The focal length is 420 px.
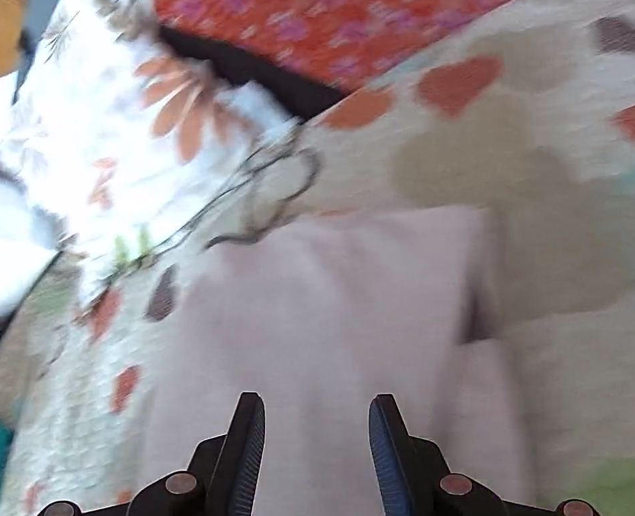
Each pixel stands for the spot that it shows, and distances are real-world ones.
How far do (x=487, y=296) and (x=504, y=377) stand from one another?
5.9cm

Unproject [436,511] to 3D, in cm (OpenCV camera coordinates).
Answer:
(2.4, 4.9, 6.7)

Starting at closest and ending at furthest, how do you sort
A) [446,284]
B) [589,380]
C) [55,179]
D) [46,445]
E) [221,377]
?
1. [589,380]
2. [446,284]
3. [221,377]
4. [46,445]
5. [55,179]

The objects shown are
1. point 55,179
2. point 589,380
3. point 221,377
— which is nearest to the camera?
point 589,380

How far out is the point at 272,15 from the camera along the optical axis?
434mm

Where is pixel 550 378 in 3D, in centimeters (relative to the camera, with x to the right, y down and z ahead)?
(11.0, 5.4, 16.6)

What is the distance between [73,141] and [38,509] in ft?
1.65

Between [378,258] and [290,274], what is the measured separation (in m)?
0.06

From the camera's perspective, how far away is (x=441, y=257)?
0.21m

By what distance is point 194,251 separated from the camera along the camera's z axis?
0.47m

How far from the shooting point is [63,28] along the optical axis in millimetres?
407

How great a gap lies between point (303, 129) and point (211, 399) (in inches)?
13.57

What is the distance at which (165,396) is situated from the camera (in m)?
0.24

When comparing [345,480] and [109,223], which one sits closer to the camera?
[345,480]

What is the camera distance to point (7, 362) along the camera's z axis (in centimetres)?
66.5

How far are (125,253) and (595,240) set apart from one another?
559 mm

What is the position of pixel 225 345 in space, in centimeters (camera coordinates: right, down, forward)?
(-5.7, 5.3, 24.4)

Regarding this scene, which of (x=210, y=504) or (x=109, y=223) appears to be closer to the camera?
(x=210, y=504)

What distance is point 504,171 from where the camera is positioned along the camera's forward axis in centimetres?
25.1

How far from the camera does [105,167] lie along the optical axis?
0.50 m

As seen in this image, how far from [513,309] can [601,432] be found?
0.268 ft

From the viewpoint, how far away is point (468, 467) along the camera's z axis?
14.1 centimetres

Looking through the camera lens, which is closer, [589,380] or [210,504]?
[210,504]
